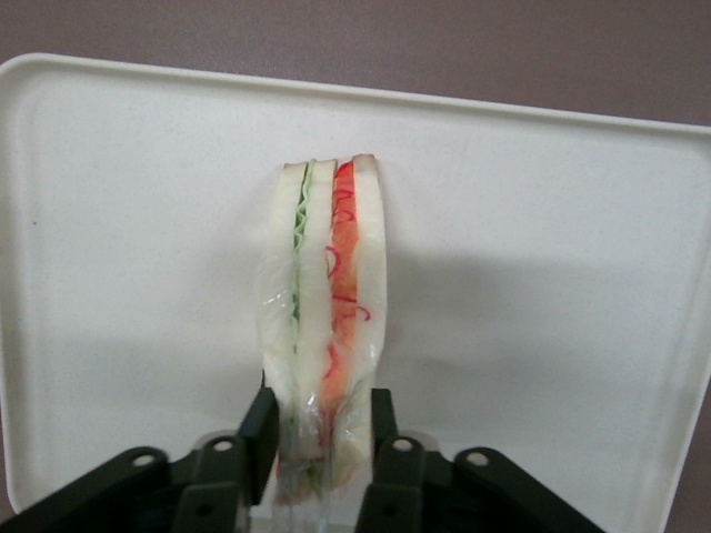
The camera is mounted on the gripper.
Q1. Tell me the sideways offset of the wrapped sandwich located at (328, 278) relative to the end effector.
A1. right by 0.1 cm

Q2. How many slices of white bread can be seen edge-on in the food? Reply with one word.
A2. Three

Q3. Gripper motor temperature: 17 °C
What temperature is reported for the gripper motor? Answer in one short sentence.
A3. The gripper motor is at 17 °C.

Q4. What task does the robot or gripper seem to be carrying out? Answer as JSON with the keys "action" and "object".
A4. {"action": "grasping", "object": "wrapped sandwich"}

Q5. Would the hand remain short of the tray located at (533, 222) following a 4 cm forward move along its axis? (yes/no)
A5. yes

Q6. what sideways move puts the gripper in line with the tray located at (533, 222)?
A6. right by 10.3 cm

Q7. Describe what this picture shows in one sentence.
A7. A black two-fingered gripper is around the lower end of a sandwich in clear wrapping, above a pale tray on a brownish surface.

